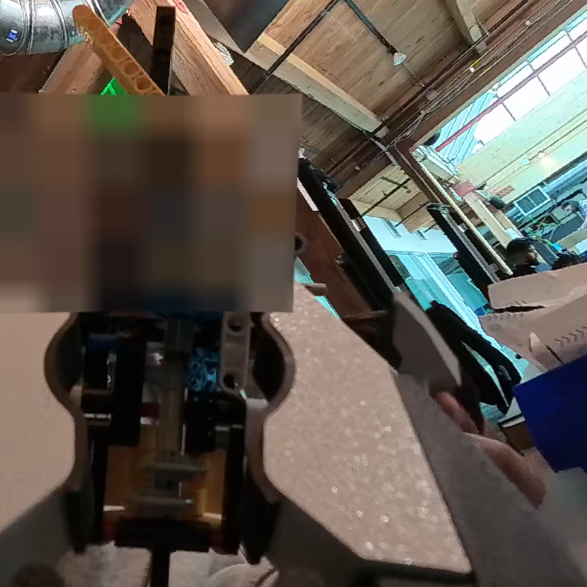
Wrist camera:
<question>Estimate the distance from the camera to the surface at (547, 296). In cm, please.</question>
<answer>55.5 cm.</answer>
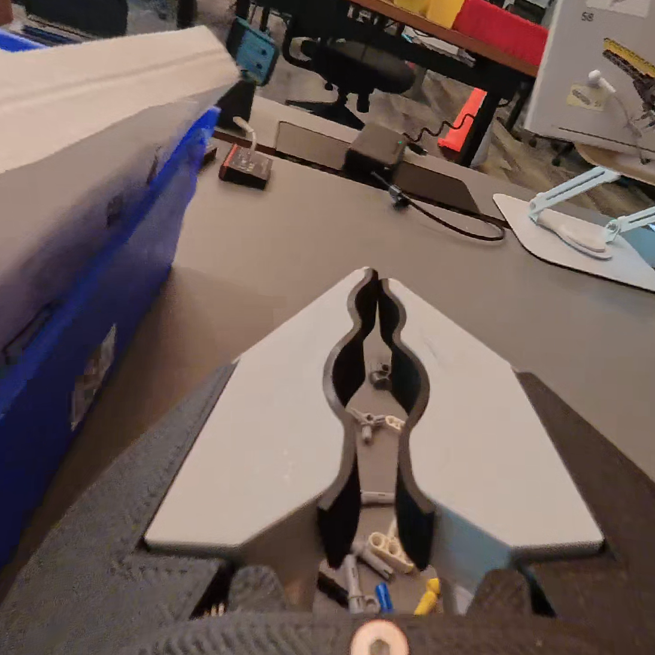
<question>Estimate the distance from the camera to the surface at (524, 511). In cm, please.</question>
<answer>6.6 cm.</answer>
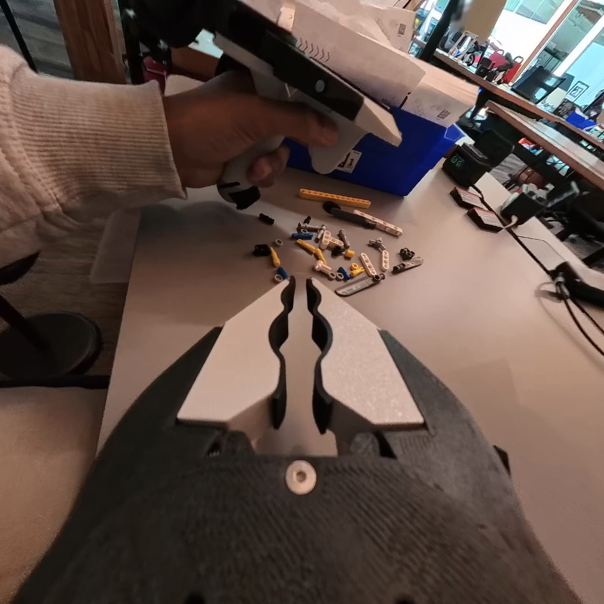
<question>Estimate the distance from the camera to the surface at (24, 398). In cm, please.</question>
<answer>18.4 cm.</answer>
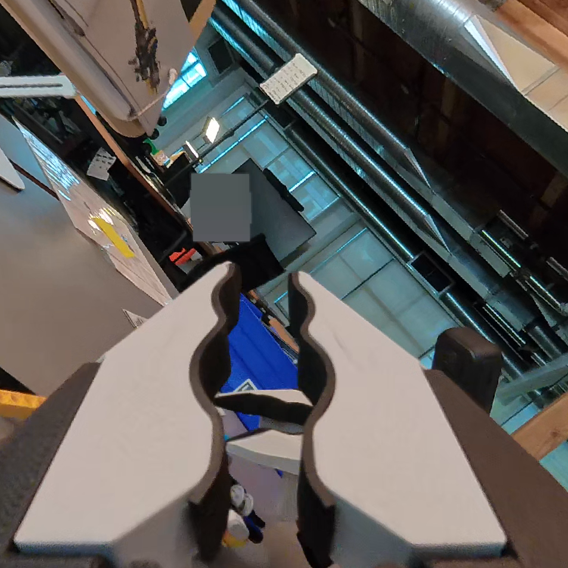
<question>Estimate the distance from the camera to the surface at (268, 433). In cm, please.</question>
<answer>26.8 cm.</answer>
